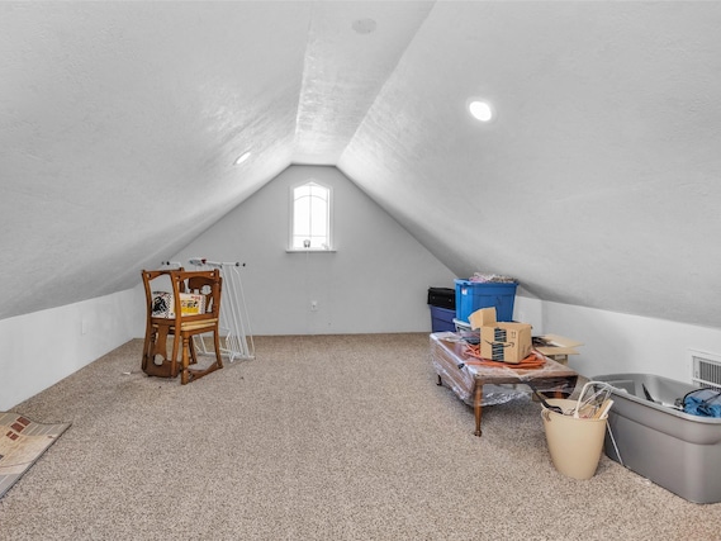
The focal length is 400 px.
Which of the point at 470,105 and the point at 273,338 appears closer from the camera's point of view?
the point at 470,105

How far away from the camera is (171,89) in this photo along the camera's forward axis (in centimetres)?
162

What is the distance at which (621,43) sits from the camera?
1.29m

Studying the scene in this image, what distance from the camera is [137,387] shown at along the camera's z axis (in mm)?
3109

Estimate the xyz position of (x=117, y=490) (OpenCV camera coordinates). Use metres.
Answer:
(-1.08, 0.98, 1.74)

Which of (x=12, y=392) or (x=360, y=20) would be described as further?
(x=12, y=392)

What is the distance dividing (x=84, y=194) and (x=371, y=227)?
3.86 meters

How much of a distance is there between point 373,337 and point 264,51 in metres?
3.89

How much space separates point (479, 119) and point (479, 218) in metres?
1.16

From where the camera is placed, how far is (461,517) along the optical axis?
5.31 feet

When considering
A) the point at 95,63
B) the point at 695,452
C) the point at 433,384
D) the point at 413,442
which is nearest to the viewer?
the point at 95,63

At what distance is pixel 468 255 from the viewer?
13.9 ft

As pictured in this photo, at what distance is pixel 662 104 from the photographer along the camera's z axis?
137 centimetres

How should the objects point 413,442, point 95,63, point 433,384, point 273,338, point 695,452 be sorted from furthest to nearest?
1. point 273,338
2. point 433,384
3. point 413,442
4. point 695,452
5. point 95,63

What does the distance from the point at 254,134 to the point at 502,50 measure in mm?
1845

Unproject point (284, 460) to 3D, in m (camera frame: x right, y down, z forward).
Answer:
(-0.39, 0.98, 2.05)

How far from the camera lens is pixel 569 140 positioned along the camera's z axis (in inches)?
71.1

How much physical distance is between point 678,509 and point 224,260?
475cm

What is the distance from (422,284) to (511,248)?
2.35 meters

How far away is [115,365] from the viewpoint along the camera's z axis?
12.0ft

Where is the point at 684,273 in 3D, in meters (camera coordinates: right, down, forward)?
(1.63, 0.01, 2.09)

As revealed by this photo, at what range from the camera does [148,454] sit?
207cm

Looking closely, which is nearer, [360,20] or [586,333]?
[360,20]
